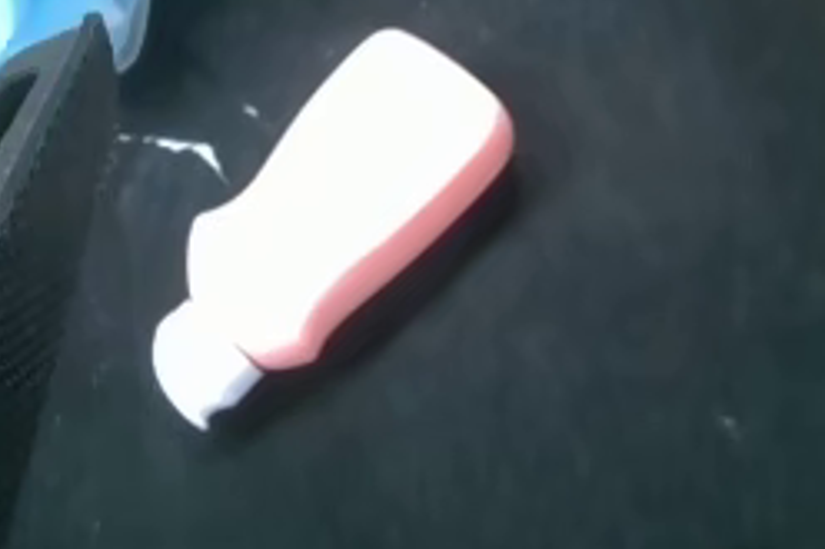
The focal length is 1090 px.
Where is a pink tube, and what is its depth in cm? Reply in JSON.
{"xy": [344, 214], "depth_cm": 28.6}
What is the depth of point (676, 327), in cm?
27.9
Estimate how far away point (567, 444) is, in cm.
27.2
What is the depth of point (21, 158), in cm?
10.2
